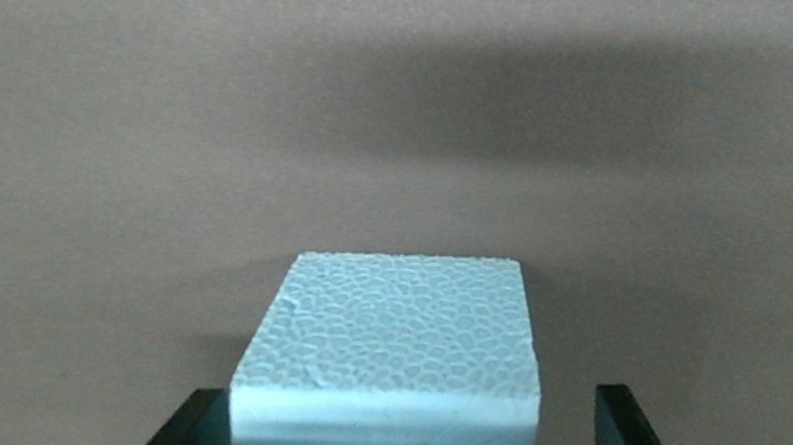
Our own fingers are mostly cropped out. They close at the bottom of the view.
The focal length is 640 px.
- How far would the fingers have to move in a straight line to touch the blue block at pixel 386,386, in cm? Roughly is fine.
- 6 cm
